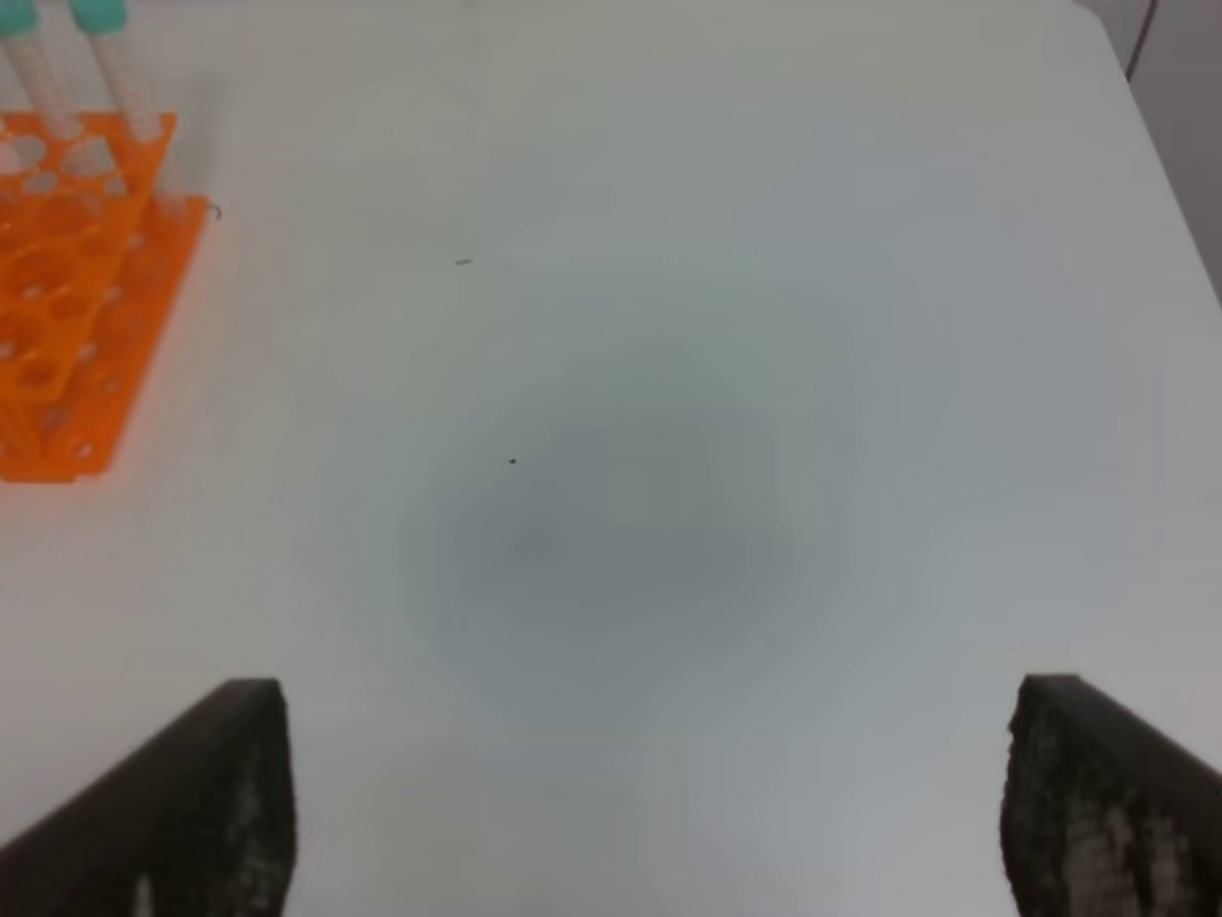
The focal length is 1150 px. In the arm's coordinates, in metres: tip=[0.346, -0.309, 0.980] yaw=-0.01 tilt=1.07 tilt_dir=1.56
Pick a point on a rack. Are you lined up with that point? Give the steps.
Rack: pixel (77, 287)
Where the gripper would land if it went straight down: below the picture
Error right in the picture ≈ -0.210 m
Error up in the picture ≈ 0.288 m
Picture right, in the arm's axes = (cos(yaw), sin(yaw)) = (cos(-0.01), sin(-0.01)) = (1.000, -0.010)
Picture up, in the arm's axes = (-sin(yaw), cos(yaw)) = (0.010, 1.000)
Move = error right × picture right + error up × picture up = -0.210 × (1.000, -0.010) + 0.288 × (0.010, 1.000) = (-0.207, 0.290) m
Target = tip + move = (0.346, -0.309) + (-0.207, 0.290) = (0.139, -0.019) m
Length of the move = √((-0.207)² + 0.290²) = 0.356 m
Lined up (within 0.02 m)? 0.356 ≥ 0.02, so no
